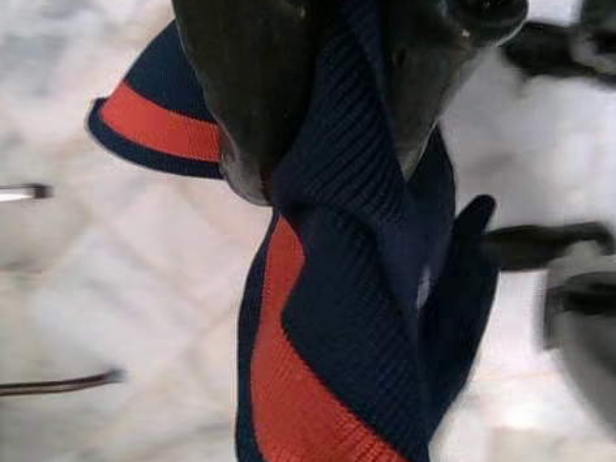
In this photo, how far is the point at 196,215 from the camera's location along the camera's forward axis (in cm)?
87.0

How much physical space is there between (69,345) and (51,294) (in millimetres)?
103

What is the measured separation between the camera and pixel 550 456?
826 millimetres

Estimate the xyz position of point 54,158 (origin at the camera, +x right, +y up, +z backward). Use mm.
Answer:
(-448, 127, -891)

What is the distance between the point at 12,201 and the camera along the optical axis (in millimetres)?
917

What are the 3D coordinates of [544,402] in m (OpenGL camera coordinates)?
(0.364, -0.265, -0.806)

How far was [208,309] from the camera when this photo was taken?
0.90 m

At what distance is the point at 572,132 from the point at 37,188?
0.86 metres

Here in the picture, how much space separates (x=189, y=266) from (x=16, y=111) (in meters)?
0.41

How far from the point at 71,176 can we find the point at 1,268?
9.33 inches

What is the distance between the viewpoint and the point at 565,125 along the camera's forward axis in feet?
2.37

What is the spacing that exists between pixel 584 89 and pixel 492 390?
466 mm

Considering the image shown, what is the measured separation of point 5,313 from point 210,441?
462mm

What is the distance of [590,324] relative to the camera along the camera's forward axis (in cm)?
39.8

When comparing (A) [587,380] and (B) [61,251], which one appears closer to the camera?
(A) [587,380]

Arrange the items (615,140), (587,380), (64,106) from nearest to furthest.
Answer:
(587,380) < (615,140) < (64,106)

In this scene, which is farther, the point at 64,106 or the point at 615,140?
the point at 64,106

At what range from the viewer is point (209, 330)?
0.91m

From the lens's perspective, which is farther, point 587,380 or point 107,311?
point 107,311

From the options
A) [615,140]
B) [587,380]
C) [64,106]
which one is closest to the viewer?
[587,380]

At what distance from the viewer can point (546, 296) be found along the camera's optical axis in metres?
0.49

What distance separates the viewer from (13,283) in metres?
0.95

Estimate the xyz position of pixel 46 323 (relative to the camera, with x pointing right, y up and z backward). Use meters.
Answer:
(-0.495, -0.174, -0.960)
